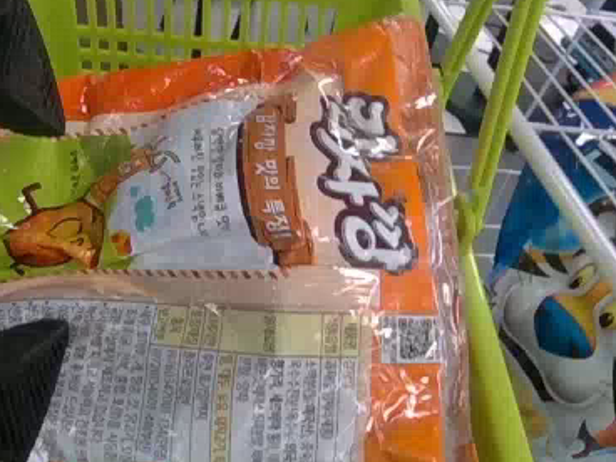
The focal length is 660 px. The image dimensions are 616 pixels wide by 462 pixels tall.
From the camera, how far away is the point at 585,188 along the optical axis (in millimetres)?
498

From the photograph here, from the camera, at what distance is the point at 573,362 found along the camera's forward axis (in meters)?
0.475

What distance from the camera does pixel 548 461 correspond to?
48.7cm

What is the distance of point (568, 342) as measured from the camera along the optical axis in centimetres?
47.9

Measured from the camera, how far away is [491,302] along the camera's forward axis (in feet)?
1.792

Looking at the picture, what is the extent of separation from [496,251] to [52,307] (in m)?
0.480

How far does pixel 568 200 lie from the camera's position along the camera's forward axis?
0.325 m

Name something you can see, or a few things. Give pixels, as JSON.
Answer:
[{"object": "orange snack bag", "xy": [208, 238]}]

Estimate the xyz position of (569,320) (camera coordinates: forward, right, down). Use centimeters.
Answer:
(48.2, 19.0, 6.5)

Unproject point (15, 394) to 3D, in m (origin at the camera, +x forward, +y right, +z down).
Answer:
(0.145, -0.065, 0.036)

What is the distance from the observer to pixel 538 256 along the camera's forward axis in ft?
1.709

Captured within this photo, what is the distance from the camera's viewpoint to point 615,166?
0.481m
